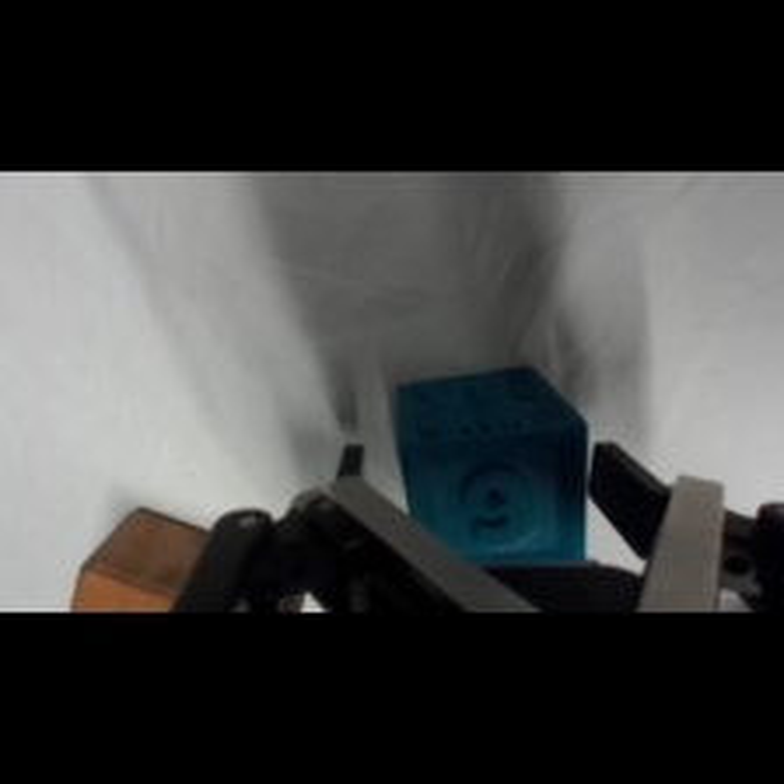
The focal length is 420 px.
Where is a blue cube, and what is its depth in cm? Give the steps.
Pixel: (488, 470)
Edge pixels: (400, 465), (586, 465)
Size in pixels = 586 − 400 = 186 px
Physical size ≈ 5.8 cm
Distance from the camera = focal length × physical size ÷ size in pixels = 420 × 5.8 ÷ 186 = 13.1 cm
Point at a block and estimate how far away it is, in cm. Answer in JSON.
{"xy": [127, 565], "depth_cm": 16.9}
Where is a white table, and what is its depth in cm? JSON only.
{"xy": [159, 334], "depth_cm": 16.5}
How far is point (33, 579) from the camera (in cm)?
20.9
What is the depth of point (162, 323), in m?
0.164
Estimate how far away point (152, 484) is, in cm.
18.9
